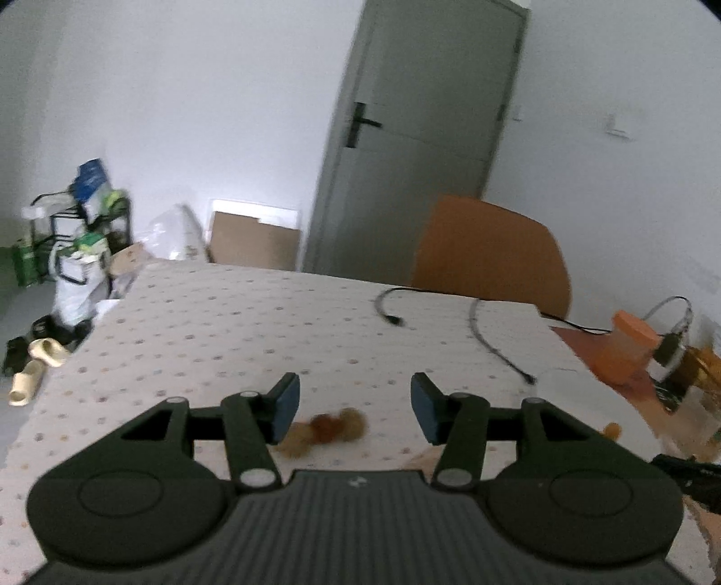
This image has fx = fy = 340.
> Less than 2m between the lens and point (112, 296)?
yep
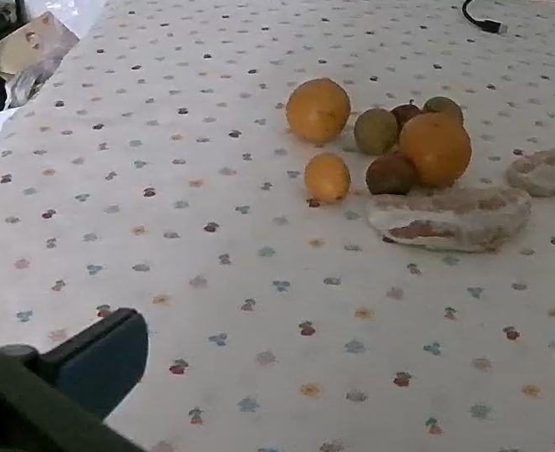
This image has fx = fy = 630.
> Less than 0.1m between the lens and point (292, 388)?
nope
